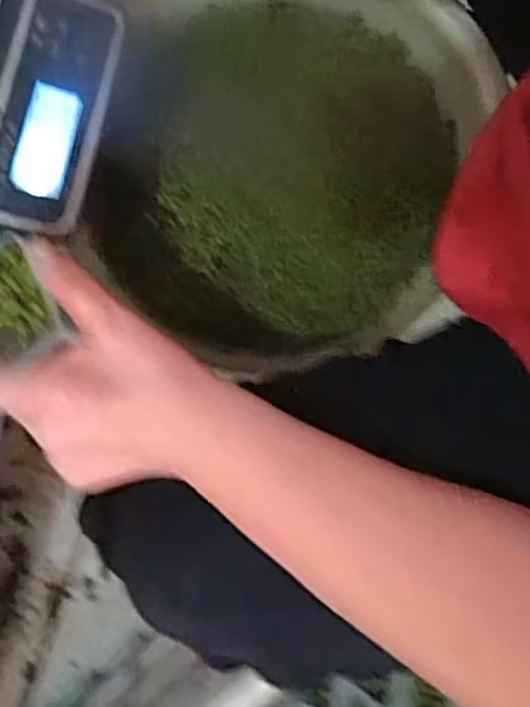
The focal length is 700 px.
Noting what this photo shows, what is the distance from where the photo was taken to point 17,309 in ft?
1.15

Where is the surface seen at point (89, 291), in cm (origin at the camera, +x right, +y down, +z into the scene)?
(-8.6, -3.2, 33.3)

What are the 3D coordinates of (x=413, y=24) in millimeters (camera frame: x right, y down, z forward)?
(127, -284, 567)

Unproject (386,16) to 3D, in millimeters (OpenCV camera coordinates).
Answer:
(105, -293, 567)

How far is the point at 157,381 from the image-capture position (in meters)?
0.34

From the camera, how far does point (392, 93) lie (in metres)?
0.59

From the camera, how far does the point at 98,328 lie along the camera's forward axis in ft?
1.08

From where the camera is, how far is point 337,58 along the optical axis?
1.925 ft

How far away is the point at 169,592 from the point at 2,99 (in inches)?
11.40

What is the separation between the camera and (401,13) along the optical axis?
56.4 centimetres

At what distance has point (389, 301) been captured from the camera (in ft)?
1.97

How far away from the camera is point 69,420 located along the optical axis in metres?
0.33

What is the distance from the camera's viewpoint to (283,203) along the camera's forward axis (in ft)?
1.84

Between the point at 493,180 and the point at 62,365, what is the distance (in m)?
0.34

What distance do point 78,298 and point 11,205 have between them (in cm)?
8.7
